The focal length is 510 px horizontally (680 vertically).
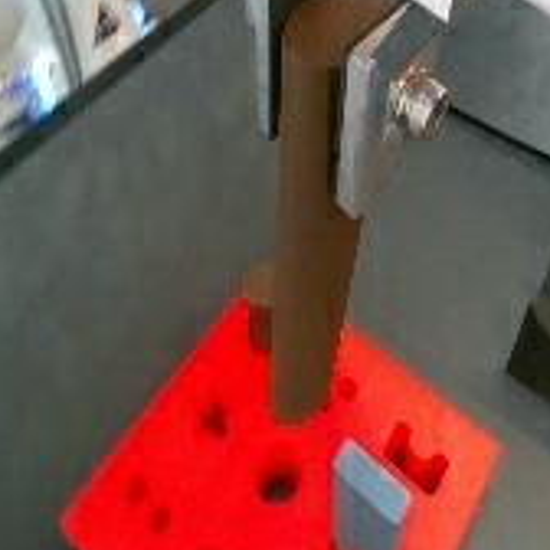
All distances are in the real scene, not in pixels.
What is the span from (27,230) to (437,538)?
347 mm

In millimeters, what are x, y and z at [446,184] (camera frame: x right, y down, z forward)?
(197, -77, 579)

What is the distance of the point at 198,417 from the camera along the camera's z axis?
0.417 metres

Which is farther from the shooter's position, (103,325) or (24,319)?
(103,325)

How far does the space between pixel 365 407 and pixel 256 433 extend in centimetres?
8.5

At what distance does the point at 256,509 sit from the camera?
0.370 meters

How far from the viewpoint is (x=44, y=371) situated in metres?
0.406

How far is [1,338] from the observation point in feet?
1.284

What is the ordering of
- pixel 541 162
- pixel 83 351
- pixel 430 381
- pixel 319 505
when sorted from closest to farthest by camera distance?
1. pixel 319 505
2. pixel 83 351
3. pixel 430 381
4. pixel 541 162

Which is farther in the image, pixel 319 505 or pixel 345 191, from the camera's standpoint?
pixel 319 505

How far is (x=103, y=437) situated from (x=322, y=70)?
0.368 m

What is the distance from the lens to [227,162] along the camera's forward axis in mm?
496

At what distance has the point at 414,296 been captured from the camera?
19.99 inches

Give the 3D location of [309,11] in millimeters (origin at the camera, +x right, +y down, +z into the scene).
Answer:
(9, -53, 134)

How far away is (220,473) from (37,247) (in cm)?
19.5

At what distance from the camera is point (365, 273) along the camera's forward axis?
527mm

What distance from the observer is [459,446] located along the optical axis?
37.6cm

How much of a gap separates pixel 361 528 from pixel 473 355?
22.8 centimetres

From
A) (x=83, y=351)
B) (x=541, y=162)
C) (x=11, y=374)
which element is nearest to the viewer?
(x=11, y=374)

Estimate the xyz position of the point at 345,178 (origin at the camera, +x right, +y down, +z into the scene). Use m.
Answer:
(0.018, -0.018, 0.127)

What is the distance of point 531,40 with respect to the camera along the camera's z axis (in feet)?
1.908

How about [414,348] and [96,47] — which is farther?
[96,47]

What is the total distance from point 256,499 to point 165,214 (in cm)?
20.3
